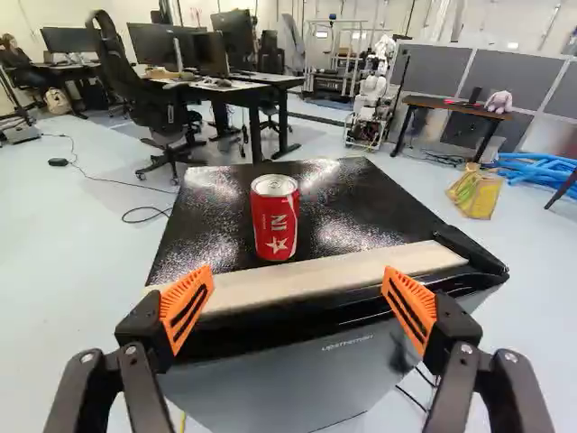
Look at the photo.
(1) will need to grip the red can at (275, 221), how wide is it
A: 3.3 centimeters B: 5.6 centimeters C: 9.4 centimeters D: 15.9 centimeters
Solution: B: 5.6 centimeters
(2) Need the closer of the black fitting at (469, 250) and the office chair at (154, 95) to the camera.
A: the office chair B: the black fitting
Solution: B: the black fitting
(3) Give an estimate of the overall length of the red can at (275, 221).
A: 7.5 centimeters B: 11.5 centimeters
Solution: B: 11.5 centimeters
